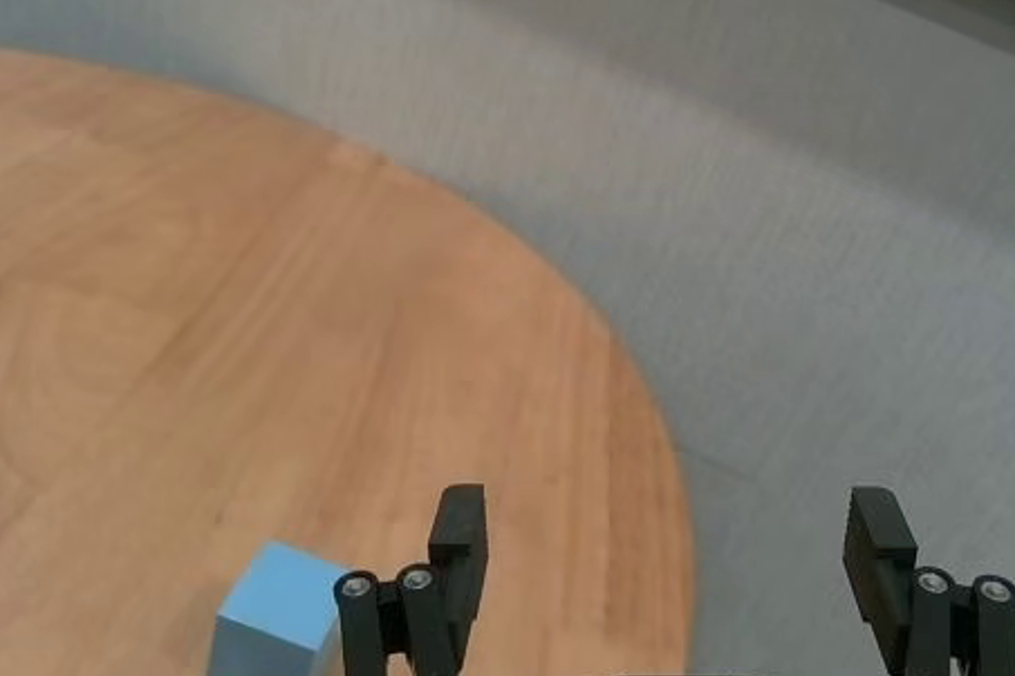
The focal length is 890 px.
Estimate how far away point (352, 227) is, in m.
0.501
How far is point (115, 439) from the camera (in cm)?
31.8
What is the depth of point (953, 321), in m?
0.537
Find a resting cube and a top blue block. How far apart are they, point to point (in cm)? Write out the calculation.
Resting cube: pixel (274, 641), depth ≈ 24.3 cm
Top blue block: pixel (283, 598), depth ≈ 25.2 cm
Gap in the image plane ≈ 0.8 cm
Depth gap = 25.2 − 24.3 = 0.9 cm
Distance = √(gap in the image plane² + depth gap²) = √(0.8² + 0.9²) = 1.2 cm
